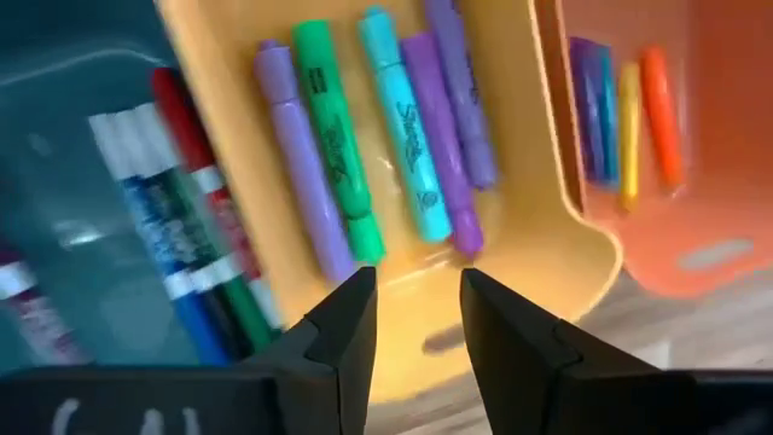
Input: With x increasing toward the image's left edge, which of the white cap @ <103, 128> or the orange marker @ <658, 102> has the larger x?
Output: The white cap
Input: A tight bounding box around the white cap @ <103, 128> must grow to also include the magenta marker @ <274, 73>. Which side edge has to be pushed outward, the left or right one?
Output: Right
Input: If the orange marker @ <658, 102> slid steadily leftward across the picture while the magenta marker @ <274, 73> stayed put, would their side-to-side gap shrink at first?
Output: Yes
